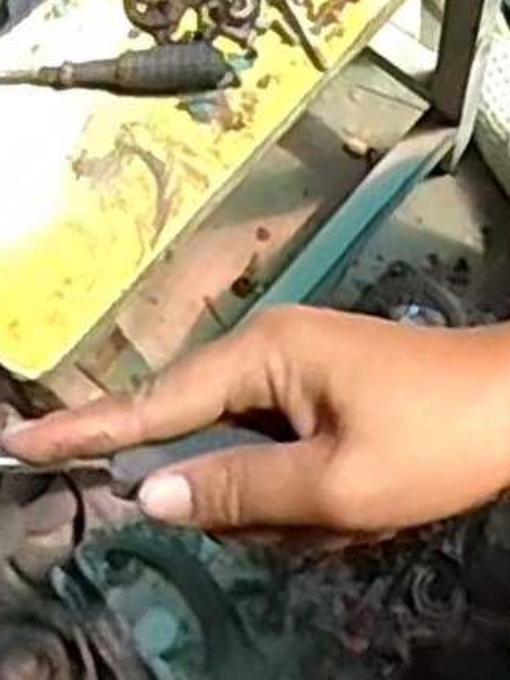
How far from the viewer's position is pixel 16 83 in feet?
1.577

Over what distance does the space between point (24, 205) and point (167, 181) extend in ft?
0.180

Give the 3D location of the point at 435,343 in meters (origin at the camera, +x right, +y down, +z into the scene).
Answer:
(0.053, 0.001, 0.369)

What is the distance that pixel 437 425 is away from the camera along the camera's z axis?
1.168 feet

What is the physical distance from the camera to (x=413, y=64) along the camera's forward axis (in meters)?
0.796

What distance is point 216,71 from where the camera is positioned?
46.9 cm

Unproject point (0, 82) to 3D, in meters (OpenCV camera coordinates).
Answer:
(-0.100, -0.101, 0.480)

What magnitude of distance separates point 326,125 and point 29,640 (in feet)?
1.347

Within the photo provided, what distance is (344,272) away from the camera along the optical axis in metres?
0.893

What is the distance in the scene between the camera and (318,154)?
0.920 m

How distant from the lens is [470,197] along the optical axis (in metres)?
0.905

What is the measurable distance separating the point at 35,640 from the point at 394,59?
0.429 meters

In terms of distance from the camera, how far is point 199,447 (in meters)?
0.379

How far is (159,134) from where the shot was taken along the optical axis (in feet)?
1.562

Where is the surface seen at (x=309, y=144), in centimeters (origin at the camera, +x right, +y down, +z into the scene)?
(4.1, -14.7, 92.0)
